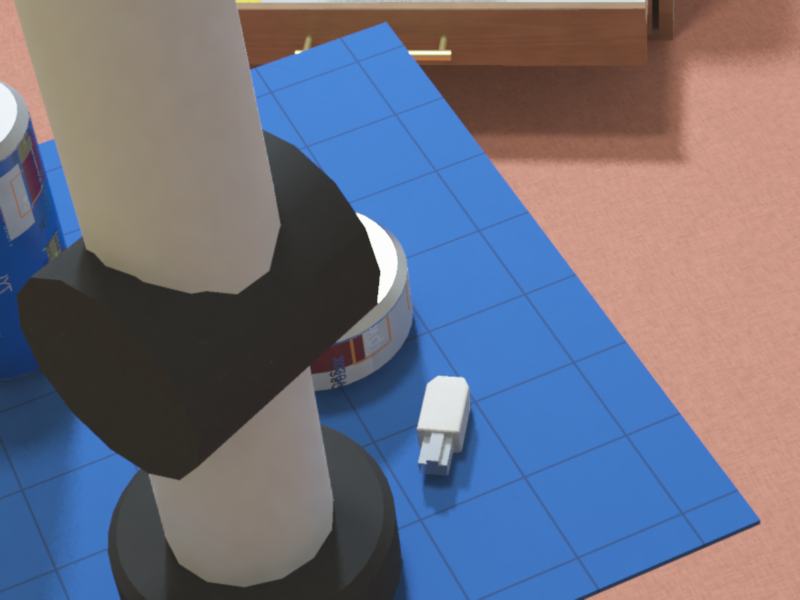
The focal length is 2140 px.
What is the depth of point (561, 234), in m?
2.246
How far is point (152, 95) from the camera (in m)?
0.626
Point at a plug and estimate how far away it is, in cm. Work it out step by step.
Pixel: (442, 423)
Endpoints: (419, 421), (465, 430)
Size in pixels = √((465 − 419)² + (430 − 421)²) = 47 px
Actual size ≈ 1.9 cm
Distance from the camera = focal length × actual size ÷ size in pixels = 2140 × 1.9 ÷ 47 = 86.5 cm
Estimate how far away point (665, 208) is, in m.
2.259
